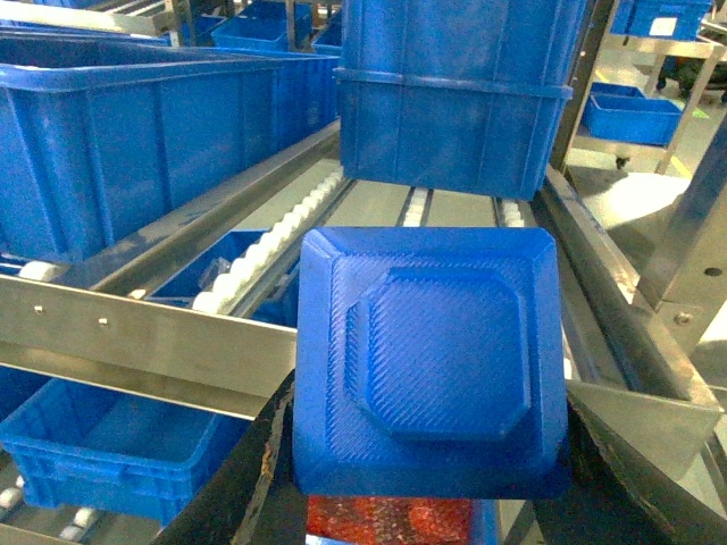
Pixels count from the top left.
Prompt: Work out which of point (132, 244) and point (539, 189) is closer to the camera.
A) point (132, 244) B) point (539, 189)
Response: A

Prompt: Work out which of point (88, 132) and point (24, 485) is closer to the camera.
A) point (24, 485) B) point (88, 132)
Response: B

Prompt: Work out which of point (432, 185) and point (90, 366) is closer to the camera.
A) point (432, 185) B) point (90, 366)
Response: B

Prompt: Quick one: depth of point (668, 304)?
A) 8 inches B) 16 inches
Response: B

Prompt: How far off is point (539, 189) from point (90, 366)?
A) 26 inches B) 15 inches
Response: A

